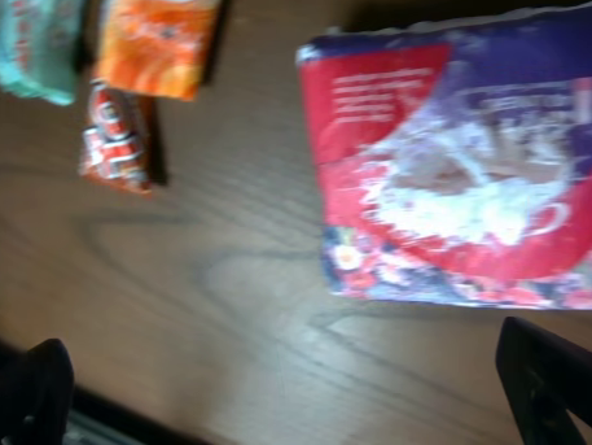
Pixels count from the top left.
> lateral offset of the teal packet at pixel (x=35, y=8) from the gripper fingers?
left by 13.2 cm
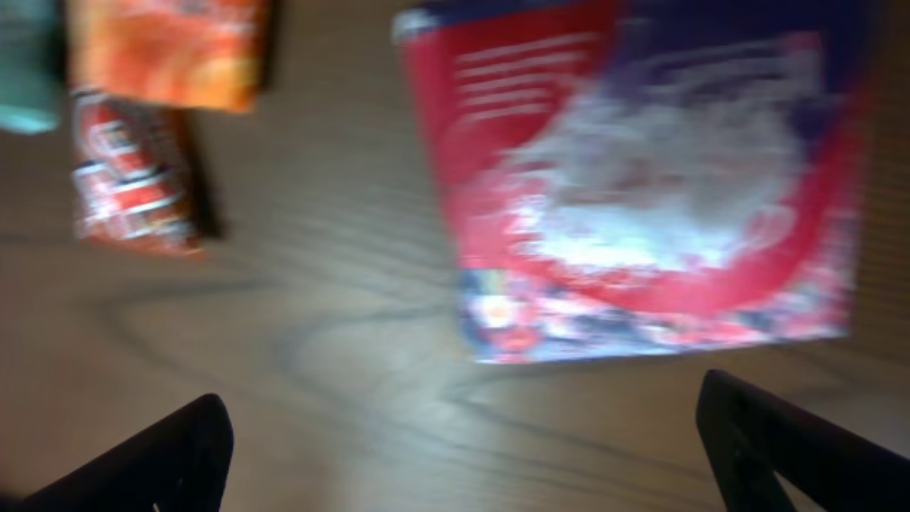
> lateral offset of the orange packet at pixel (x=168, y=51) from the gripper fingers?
left by 9.7 cm
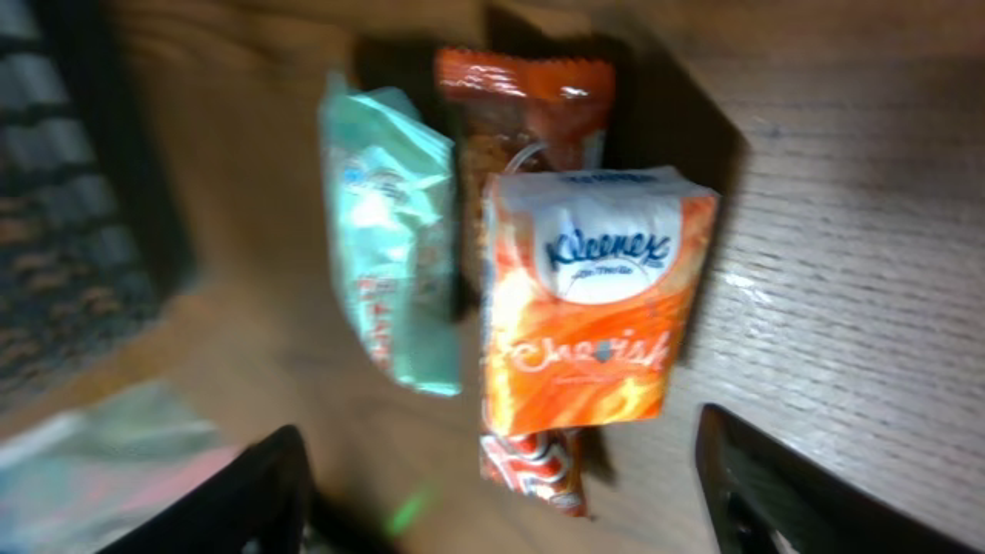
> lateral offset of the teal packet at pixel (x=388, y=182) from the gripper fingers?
left by 3.1 cm
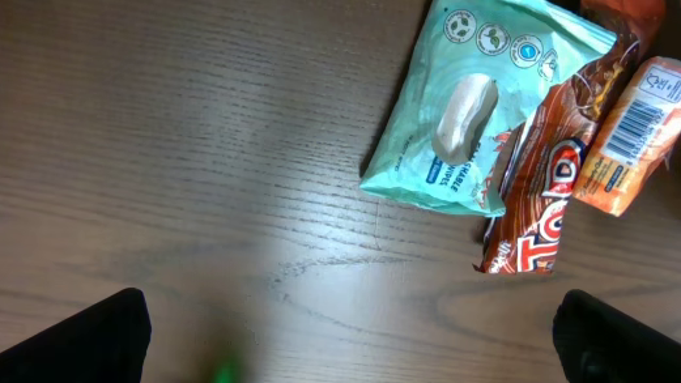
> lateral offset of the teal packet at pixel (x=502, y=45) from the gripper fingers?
right by 6.5 cm
